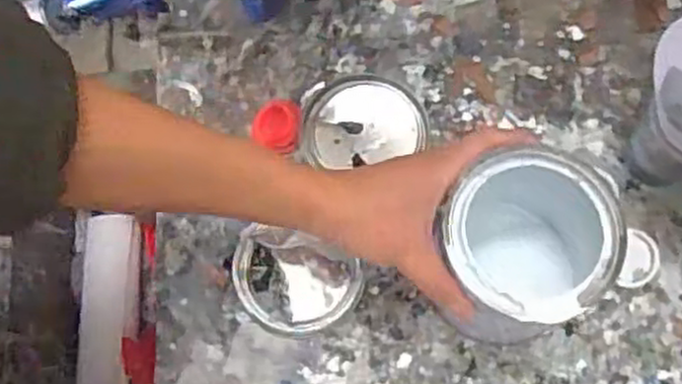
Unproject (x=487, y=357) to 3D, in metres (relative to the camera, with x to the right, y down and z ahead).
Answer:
(0.107, 0.122, 0.553)

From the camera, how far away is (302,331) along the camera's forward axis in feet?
1.847

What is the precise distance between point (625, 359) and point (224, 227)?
32.0cm

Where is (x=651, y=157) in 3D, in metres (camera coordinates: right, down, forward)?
(0.237, -0.026, 0.568)

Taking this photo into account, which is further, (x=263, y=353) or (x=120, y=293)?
(x=120, y=293)

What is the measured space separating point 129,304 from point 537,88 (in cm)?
47.0

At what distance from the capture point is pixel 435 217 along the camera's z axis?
1.476 feet

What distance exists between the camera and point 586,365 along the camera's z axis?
548 millimetres

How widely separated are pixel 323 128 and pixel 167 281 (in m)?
0.171

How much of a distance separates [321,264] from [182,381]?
13.4 cm

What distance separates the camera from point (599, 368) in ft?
1.807

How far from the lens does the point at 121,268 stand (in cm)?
80.4

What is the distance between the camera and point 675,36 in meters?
0.503

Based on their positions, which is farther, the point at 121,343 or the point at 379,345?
the point at 121,343

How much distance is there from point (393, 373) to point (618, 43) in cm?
32.7

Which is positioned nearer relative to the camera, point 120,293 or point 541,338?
point 541,338

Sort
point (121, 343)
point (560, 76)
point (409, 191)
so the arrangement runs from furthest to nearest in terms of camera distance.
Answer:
point (121, 343) > point (560, 76) > point (409, 191)

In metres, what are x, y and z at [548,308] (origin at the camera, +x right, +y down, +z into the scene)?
(0.120, 0.067, 0.435)

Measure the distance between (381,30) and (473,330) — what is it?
25.8cm

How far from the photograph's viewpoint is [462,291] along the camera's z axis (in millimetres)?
451

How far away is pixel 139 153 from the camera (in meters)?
0.415

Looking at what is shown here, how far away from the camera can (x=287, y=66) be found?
0.621 m

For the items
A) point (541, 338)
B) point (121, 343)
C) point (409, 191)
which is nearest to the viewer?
point (409, 191)
